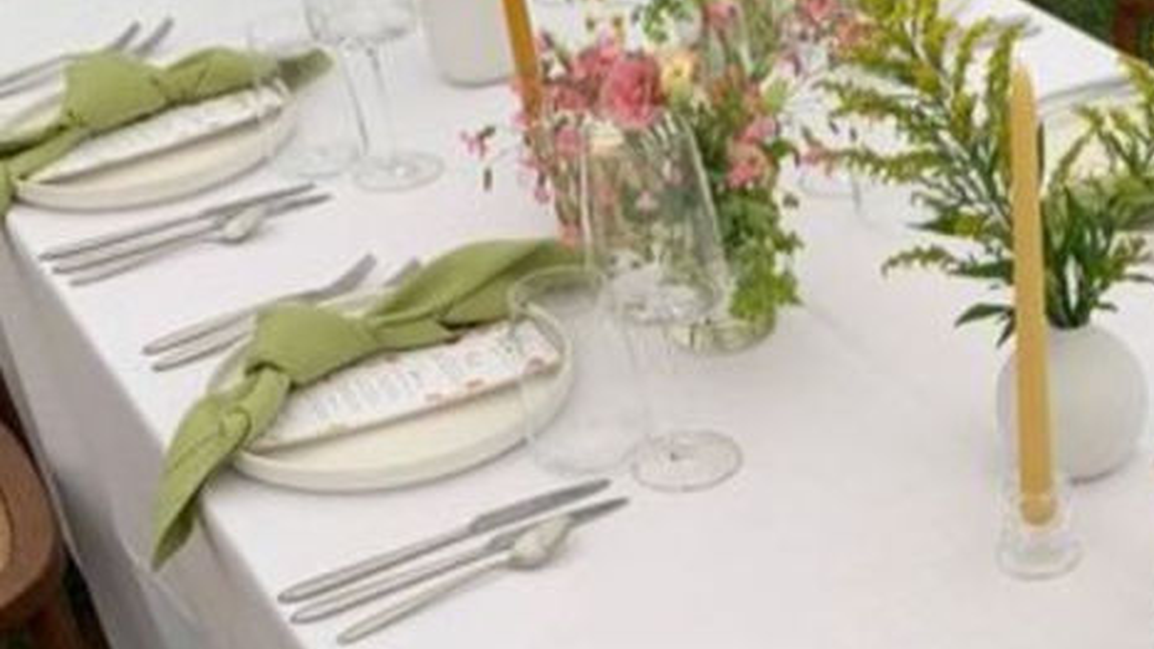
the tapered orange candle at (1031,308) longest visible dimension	0.9 ft
